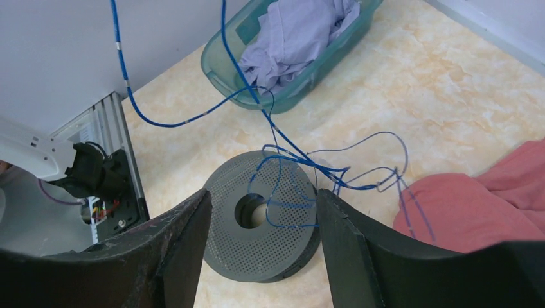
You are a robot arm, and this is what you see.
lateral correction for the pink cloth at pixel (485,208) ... Right.
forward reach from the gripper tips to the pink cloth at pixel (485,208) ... 83 millimetres.
